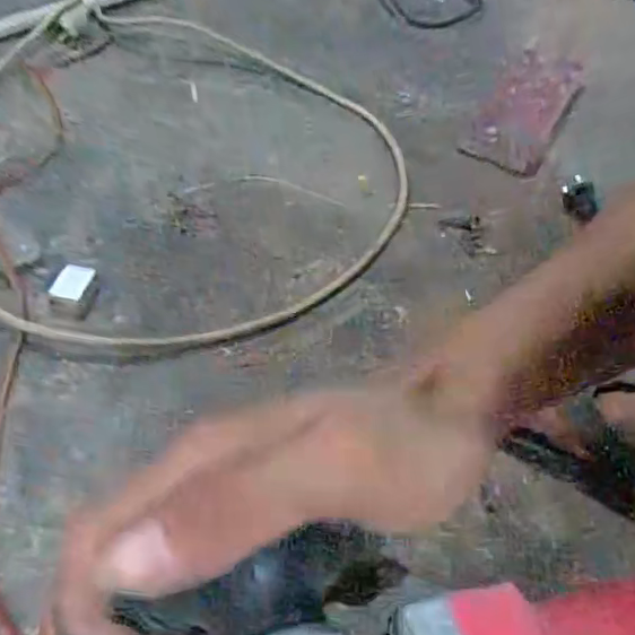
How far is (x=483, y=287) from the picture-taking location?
657mm

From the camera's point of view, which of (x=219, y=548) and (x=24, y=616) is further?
(x=24, y=616)

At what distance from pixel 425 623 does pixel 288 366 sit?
0.41 metres

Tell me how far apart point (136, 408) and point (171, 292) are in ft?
0.45

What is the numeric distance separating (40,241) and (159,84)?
0.33 m

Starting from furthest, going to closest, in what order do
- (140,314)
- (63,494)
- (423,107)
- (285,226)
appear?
(423,107)
(285,226)
(140,314)
(63,494)

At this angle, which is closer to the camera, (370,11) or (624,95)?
(624,95)

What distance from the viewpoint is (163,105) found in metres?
0.84

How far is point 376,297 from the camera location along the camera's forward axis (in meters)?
0.64

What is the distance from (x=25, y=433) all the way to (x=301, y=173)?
46.8 centimetres

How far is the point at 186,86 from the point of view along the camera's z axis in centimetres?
85.5

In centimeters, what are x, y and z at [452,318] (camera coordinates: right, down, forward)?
(12.9, 0.1, 62.5)

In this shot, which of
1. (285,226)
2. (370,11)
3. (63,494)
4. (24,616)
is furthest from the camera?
(370,11)

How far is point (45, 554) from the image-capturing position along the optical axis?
439mm

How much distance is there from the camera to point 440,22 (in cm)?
108.1

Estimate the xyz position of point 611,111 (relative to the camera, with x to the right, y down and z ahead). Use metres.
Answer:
(0.407, -0.284, 0.923)

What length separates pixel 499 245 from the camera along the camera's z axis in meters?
0.70

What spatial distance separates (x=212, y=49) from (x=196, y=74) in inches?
2.24

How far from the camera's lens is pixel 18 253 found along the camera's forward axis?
619mm

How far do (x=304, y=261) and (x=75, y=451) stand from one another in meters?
0.29

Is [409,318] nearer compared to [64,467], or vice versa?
[64,467]

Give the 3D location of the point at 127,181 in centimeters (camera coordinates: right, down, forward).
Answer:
(-20.9, -14.9, 72.1)

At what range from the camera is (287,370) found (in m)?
0.57
